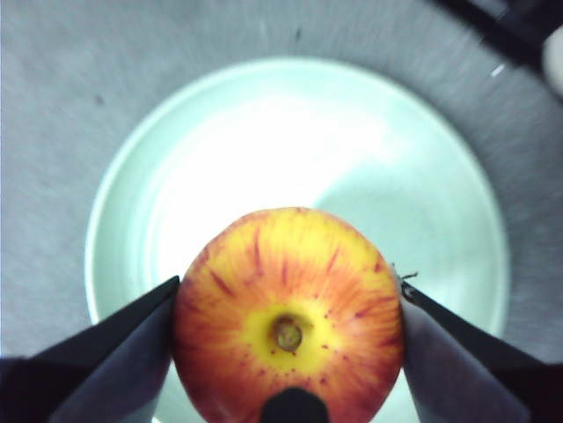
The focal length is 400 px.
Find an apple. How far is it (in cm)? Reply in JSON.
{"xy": [289, 312], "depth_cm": 10.2}
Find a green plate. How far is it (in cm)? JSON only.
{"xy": [299, 150], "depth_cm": 21.2}
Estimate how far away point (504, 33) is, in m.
0.199
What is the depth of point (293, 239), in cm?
10.6
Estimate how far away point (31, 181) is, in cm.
23.8
